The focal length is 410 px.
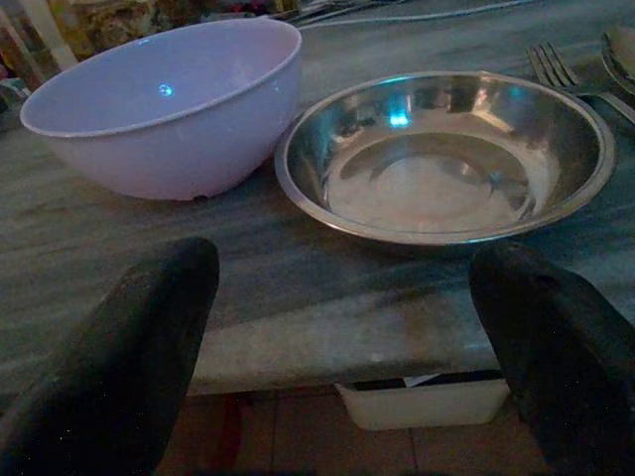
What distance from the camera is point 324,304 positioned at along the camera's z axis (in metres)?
0.162

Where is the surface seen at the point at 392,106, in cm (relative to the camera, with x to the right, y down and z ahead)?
(4.2, -7.8, 23.8)

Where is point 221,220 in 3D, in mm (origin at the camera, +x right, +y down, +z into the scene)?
(-53, -9, 212)

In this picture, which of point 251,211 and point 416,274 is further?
point 251,211

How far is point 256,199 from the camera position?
0.724 ft

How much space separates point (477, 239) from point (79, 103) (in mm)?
242

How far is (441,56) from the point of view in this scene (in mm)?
349

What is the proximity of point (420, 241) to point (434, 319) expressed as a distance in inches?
1.21

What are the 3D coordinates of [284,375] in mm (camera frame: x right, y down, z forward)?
(-13, 50, 144)

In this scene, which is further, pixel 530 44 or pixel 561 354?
pixel 530 44

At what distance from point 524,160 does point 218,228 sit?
0.527 ft

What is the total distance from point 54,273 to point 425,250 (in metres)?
0.192

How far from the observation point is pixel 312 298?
16.5 centimetres

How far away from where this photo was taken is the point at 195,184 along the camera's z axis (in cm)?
20.4

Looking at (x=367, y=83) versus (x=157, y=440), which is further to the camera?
(x=367, y=83)

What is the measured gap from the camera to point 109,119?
255 mm

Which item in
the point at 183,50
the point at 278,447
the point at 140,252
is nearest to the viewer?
the point at 140,252

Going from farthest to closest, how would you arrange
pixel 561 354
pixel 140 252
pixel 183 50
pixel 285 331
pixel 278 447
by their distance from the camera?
pixel 278 447 → pixel 183 50 → pixel 140 252 → pixel 285 331 → pixel 561 354

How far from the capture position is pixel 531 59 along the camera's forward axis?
306 millimetres

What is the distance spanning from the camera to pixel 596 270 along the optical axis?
0.154m

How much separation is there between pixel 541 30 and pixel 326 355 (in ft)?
1.194

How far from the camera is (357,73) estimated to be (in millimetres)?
351
